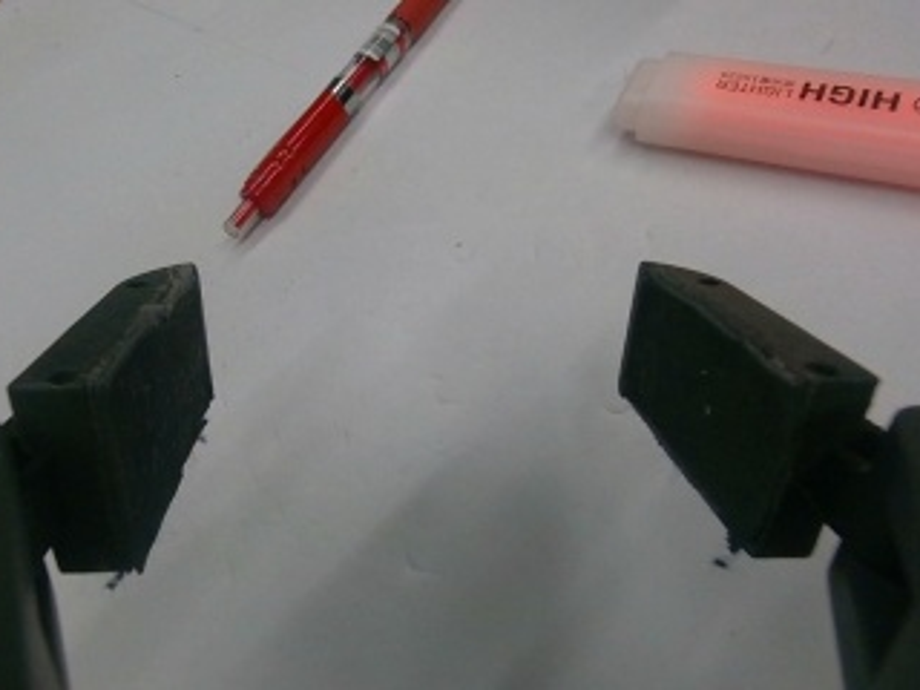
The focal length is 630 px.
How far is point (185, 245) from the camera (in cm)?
18.8
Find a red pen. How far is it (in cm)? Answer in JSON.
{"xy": [303, 145], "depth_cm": 18.7}
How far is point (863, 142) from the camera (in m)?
0.135
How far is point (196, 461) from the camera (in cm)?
14.5
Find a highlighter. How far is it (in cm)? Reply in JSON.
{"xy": [889, 130], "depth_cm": 13.3}
